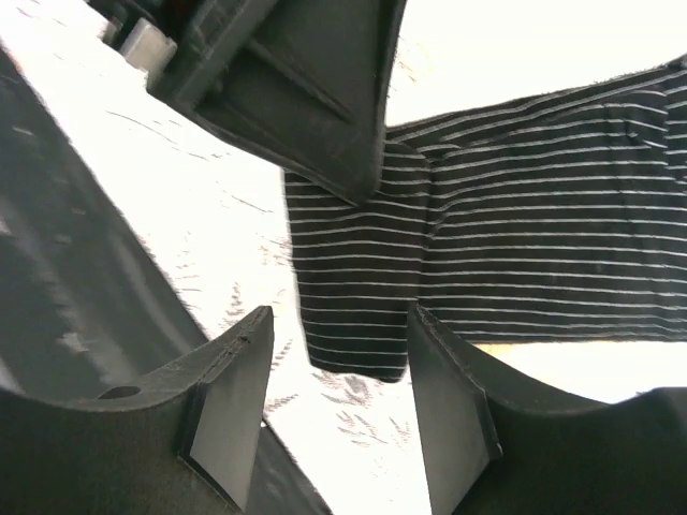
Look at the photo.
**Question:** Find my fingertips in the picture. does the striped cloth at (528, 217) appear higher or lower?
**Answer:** higher

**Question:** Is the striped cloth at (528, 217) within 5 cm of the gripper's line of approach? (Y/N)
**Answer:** N

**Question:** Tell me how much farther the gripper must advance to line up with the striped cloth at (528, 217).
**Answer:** 1.0 in

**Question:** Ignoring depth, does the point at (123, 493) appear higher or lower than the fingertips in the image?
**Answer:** lower

